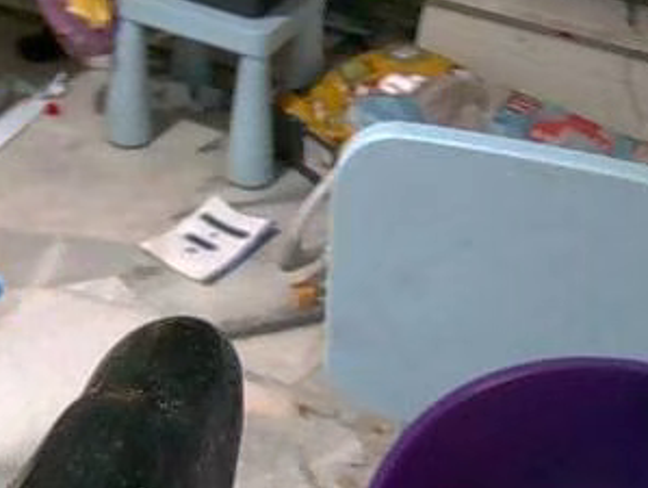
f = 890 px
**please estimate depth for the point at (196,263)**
The point at (196,263) sits about 1.415m away.

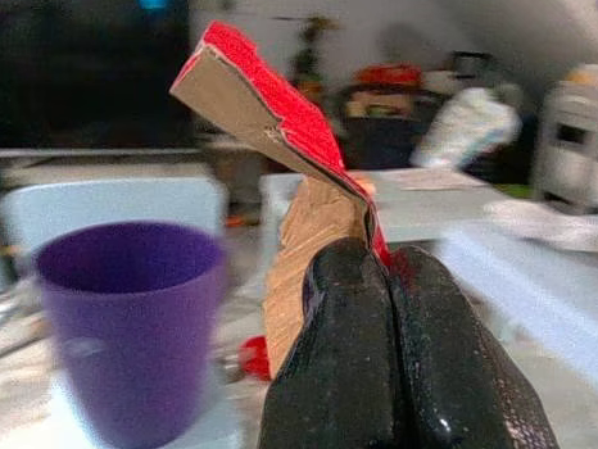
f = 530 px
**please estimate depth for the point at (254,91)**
The point at (254,91) sits about 0.097m away.

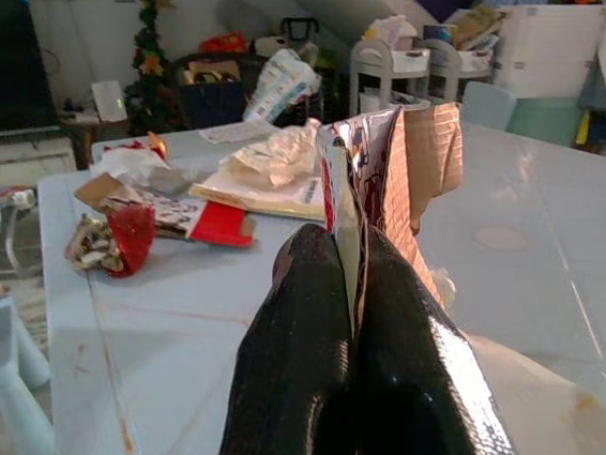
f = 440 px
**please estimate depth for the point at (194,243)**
The point at (194,243) sits about 0.399m away.

